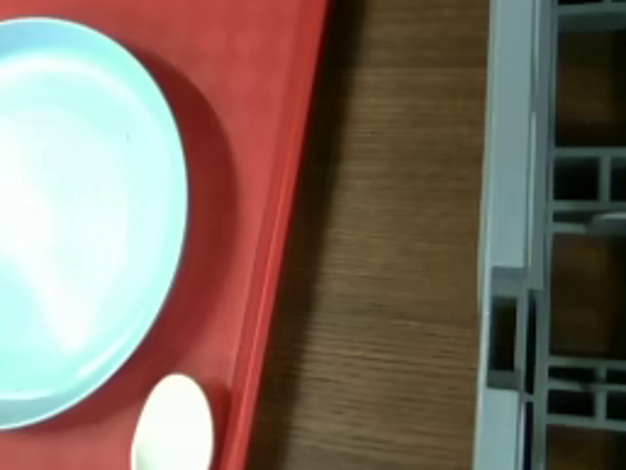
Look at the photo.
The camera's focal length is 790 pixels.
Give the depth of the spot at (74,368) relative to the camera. Around 326 mm.
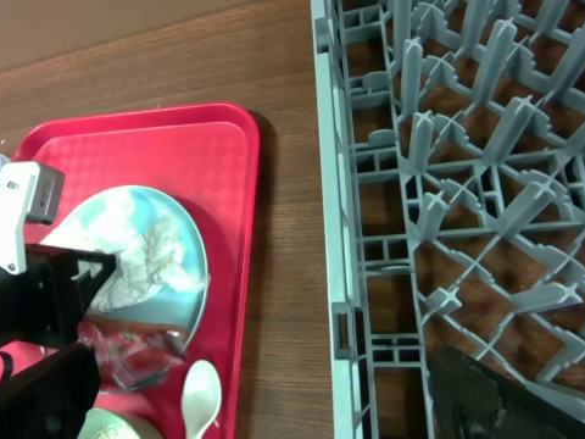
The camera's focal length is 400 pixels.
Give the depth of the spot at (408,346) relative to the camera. Around 270 mm.
